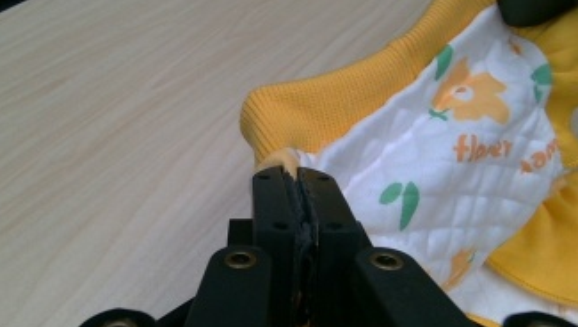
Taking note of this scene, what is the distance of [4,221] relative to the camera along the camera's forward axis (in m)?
0.201

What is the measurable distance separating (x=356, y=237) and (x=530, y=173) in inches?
3.74

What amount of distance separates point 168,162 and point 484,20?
17.5cm

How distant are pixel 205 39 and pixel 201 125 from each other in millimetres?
89

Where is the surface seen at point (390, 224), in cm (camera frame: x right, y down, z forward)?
(2.7, 1.6, 10.5)

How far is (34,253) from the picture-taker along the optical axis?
0.191m

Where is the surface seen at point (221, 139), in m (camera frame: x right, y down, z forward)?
(-0.043, -0.015, 0.244)

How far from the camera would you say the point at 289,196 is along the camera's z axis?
0.089m

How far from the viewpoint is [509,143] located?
0.426ft

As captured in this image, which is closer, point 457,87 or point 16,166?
point 457,87

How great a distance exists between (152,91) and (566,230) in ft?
0.854

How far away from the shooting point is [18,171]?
0.220 m

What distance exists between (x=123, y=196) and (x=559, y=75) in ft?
0.684

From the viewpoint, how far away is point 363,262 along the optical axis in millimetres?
71

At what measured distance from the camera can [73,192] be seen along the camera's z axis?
0.214 metres

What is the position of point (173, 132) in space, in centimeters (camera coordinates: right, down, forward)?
(-7.5, -2.0, 24.5)

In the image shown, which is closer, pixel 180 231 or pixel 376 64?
pixel 376 64

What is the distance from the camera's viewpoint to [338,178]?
10.7 centimetres

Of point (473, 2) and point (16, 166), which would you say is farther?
point (16, 166)

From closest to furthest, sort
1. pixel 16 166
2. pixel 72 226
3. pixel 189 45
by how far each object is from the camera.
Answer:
pixel 72 226
pixel 16 166
pixel 189 45

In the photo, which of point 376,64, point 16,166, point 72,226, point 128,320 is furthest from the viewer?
point 16,166

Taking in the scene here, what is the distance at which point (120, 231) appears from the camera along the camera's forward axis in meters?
0.202

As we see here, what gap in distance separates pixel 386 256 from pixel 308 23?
0.279 m
